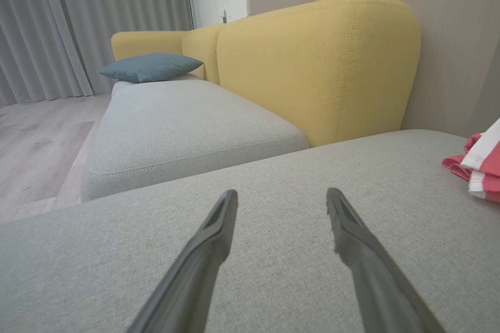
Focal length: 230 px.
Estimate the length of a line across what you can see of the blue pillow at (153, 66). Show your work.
True size ≈ 66.6 cm
Endpoints: (100, 71), (202, 62)
Size in the image = √((202 − 100)² + (71 − 62)²) = 102 px
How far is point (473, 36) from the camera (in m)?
0.54
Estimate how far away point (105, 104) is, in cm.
238.1
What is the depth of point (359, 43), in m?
0.53
